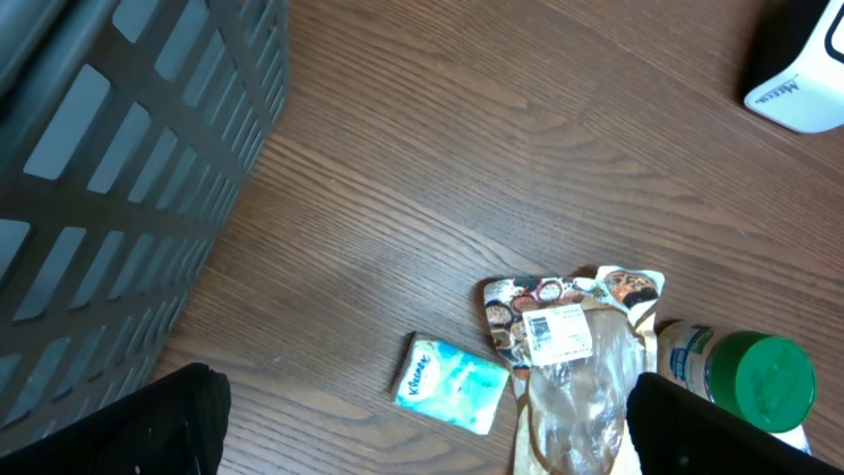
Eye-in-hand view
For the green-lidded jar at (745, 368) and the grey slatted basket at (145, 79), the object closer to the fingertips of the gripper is the grey slatted basket.
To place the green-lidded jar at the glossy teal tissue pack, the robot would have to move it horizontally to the left in the image.
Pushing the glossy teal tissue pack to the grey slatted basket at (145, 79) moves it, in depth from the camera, closer
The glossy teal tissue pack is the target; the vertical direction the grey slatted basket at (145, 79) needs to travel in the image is down.
